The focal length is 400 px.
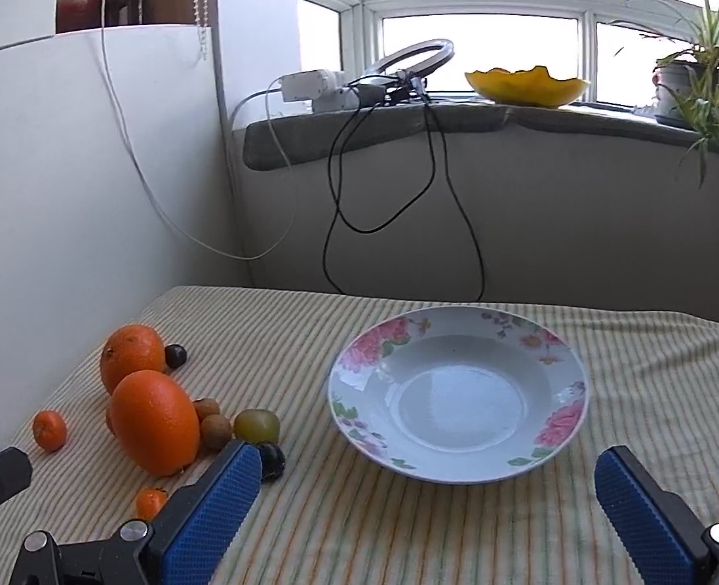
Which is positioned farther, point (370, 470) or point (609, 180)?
point (609, 180)

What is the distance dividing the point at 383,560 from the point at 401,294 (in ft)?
1.648

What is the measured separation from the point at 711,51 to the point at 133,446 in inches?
30.87

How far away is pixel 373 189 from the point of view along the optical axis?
59.1 cm

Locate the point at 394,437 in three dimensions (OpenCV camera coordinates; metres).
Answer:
(0.021, 0.092, 0.244)

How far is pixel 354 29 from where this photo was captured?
1.113 m

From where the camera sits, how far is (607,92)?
992 millimetres

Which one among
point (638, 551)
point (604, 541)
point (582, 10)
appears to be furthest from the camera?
point (582, 10)

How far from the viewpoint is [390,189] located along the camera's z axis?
0.583m

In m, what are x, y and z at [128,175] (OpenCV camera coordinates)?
(-0.320, -0.164, 0.470)

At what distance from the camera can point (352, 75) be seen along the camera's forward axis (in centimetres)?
118.0

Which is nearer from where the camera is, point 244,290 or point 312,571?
point 312,571

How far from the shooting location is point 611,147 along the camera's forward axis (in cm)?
44.5

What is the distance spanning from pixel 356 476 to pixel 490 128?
463 millimetres

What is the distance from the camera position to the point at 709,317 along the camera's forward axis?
48.1 cm

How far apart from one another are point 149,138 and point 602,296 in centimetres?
71.5

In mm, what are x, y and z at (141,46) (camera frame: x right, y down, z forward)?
(-324, -352, 434)

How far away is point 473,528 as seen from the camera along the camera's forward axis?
0.608 ft

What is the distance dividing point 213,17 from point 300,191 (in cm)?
36.3

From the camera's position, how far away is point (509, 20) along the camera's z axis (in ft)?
3.271

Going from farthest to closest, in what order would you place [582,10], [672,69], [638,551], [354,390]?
[582,10] → [672,69] → [354,390] → [638,551]

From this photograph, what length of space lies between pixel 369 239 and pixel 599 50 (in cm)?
102.9

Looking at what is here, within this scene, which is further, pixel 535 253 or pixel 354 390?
pixel 535 253
